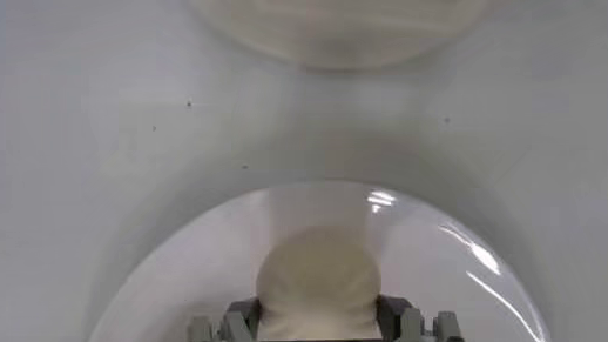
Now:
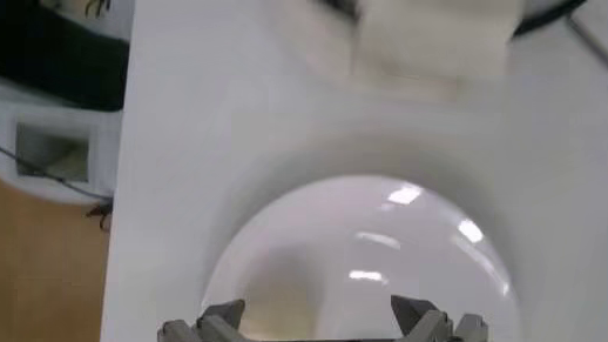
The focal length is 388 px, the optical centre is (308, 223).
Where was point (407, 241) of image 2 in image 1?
[388, 272]
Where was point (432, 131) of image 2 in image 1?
[407, 116]
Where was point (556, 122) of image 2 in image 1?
[570, 97]
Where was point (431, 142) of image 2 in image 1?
[407, 132]
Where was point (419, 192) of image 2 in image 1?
[398, 198]
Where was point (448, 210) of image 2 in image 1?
[442, 223]
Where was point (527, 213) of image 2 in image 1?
[547, 220]
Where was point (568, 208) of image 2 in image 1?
[601, 209]
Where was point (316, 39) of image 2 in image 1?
[238, 3]
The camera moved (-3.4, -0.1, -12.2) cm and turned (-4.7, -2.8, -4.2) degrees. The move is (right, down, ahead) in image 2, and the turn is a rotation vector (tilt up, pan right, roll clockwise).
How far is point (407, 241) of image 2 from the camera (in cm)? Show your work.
Match in image 1: (388, 272)
Lens distortion: small
Corrected for the turn = (388, 272) rotated by (4.7, 2.8, 4.2) degrees = (405, 247)
Parallax in y = 247 - 241 = 6 px, too small to triangulate
Depth ≈ 39.3 cm
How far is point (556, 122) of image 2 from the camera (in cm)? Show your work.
Match in image 1: (570, 97)
Lens distortion: small
Corrected for the turn = (570, 97) rotated by (4.7, 2.8, 4.2) degrees = (617, 77)
Parallax in x = 617 - 556 = 61 px
Pixels from centre = 617 - 308 = 309 px
Depth = (focal length * move right - pixels from centre * move ahead) / parallax = (388 * (-3.4) - 309 * (-12.2)) / 61 = (-1319.2 - (-3769.8)) / 61 = 2450.6 / 61 = 40.2 cm
